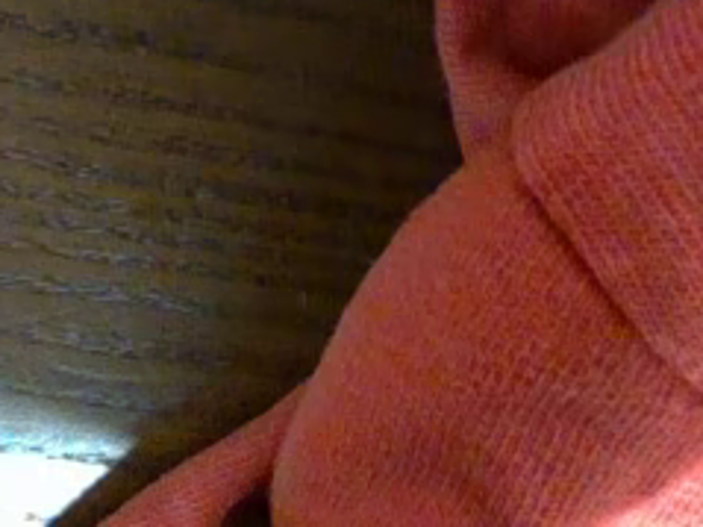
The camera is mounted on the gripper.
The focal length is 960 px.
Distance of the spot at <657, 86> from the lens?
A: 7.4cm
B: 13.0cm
A
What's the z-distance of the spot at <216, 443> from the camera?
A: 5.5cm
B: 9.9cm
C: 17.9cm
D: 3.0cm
B
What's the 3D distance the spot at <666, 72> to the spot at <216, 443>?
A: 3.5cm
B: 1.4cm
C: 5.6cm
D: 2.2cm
C
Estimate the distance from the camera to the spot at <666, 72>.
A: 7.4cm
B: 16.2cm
A
